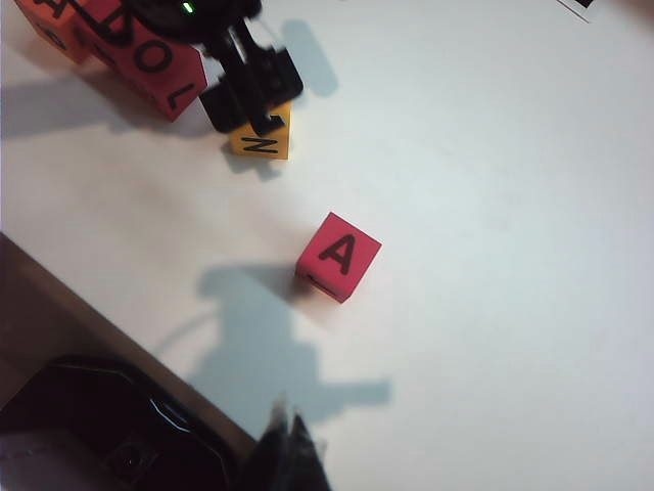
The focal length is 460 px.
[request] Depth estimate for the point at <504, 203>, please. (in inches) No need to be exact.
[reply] Estimated at 18 in.
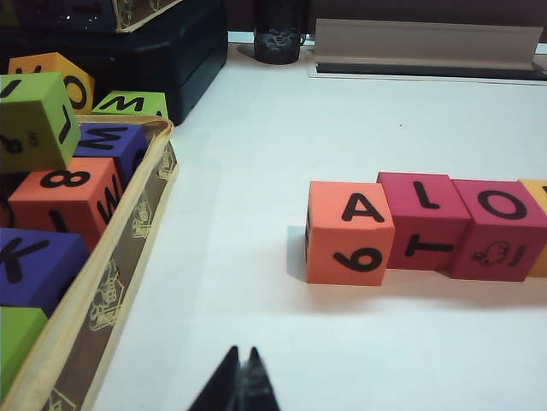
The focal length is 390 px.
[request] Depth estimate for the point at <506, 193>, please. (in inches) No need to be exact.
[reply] Estimated at 11 in.
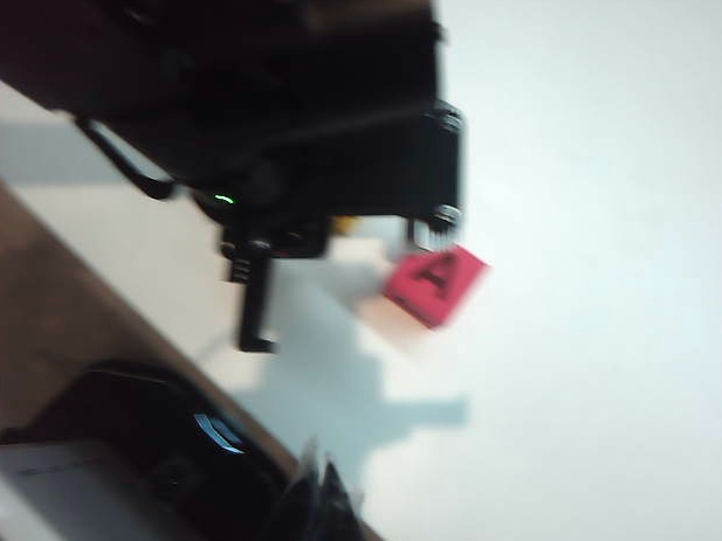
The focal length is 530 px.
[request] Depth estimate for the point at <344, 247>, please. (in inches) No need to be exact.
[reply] Estimated at 16 in.
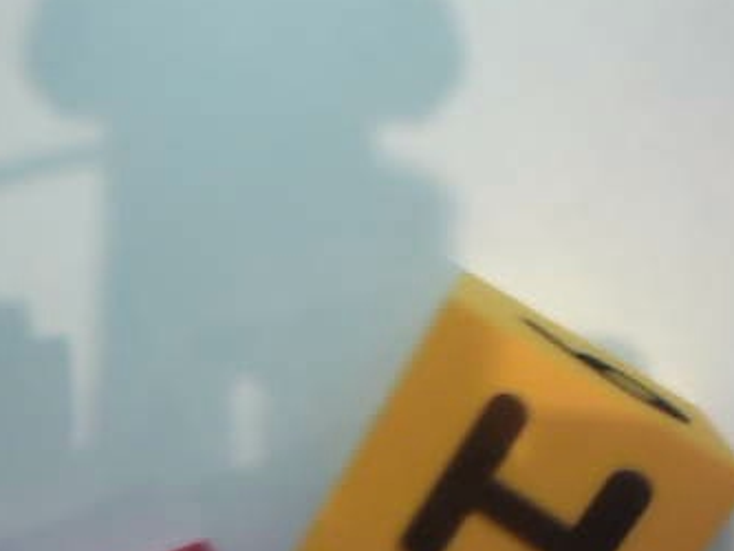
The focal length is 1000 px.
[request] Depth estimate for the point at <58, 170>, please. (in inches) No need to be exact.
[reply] Estimated at 8 in.
